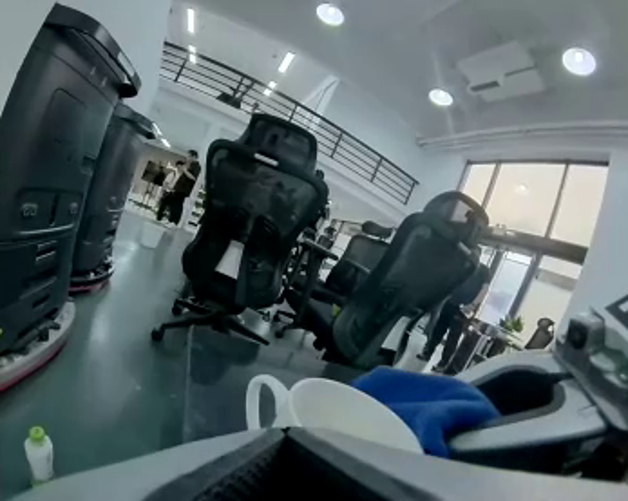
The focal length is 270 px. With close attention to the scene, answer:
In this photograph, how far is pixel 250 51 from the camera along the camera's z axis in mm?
5292

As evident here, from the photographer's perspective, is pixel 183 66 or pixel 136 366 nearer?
pixel 136 366

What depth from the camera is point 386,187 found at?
250.70 inches

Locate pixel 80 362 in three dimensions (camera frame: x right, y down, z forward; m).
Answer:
(-0.854, 0.381, 0.733)

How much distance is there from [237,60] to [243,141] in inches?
230.41

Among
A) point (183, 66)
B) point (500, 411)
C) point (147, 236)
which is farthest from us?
point (183, 66)

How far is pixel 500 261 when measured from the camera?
5306mm

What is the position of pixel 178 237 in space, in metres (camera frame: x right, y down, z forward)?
(-2.108, -0.248, 3.996)

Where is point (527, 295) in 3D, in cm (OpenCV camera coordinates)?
(413.1, 71.5, 457.2)

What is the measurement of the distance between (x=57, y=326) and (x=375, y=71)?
689.1 centimetres

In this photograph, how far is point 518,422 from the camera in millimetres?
116

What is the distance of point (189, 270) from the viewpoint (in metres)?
1.154

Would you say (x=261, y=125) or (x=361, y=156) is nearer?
(x=261, y=125)

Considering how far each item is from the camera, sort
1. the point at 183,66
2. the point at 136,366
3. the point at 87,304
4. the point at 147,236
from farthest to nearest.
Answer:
1. the point at 183,66
2. the point at 147,236
3. the point at 87,304
4. the point at 136,366

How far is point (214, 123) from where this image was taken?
533.3cm

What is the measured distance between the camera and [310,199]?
110.0cm

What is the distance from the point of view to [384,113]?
6.277 meters

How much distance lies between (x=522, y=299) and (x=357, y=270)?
14.631 ft

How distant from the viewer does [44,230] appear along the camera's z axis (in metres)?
0.571

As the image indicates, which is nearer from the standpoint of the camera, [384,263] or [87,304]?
[384,263]

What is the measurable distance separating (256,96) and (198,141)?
1.656 metres

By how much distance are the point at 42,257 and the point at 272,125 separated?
2.966ft

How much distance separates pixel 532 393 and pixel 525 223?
6.471m
